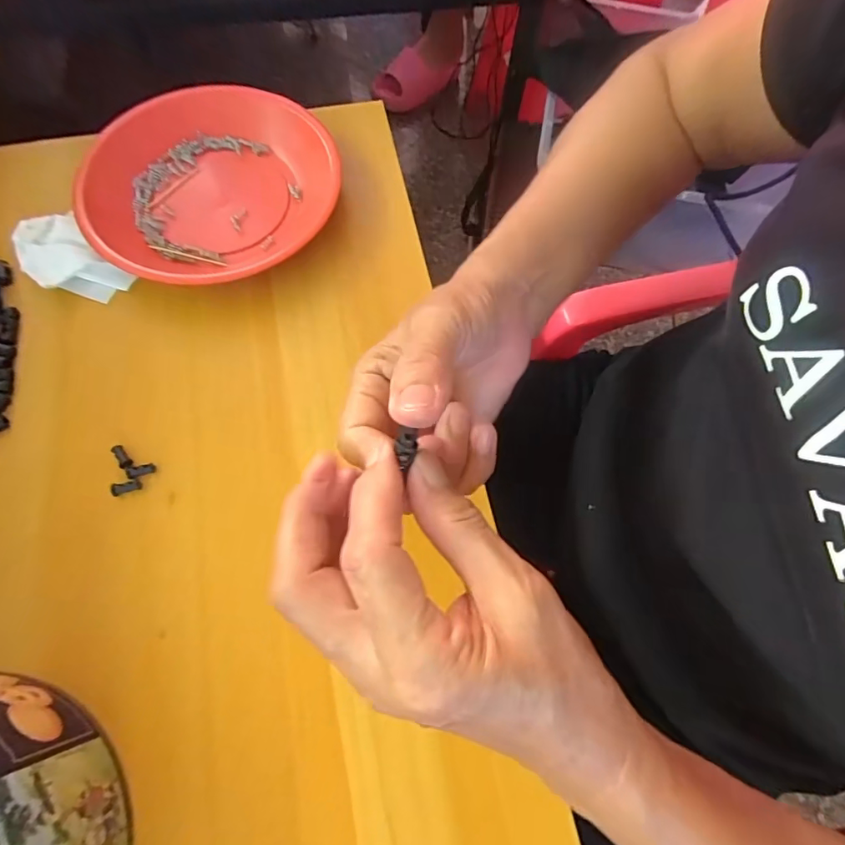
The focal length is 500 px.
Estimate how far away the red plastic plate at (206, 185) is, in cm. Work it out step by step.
Edges: (74, 185), (341, 185)
Real size ≈ 21.2 cm
Size in pixels = 341 − 74 = 267 px
Depth = focal length × real size / size in pixels = 500 × 21.2 / 267 = 39.7 cm
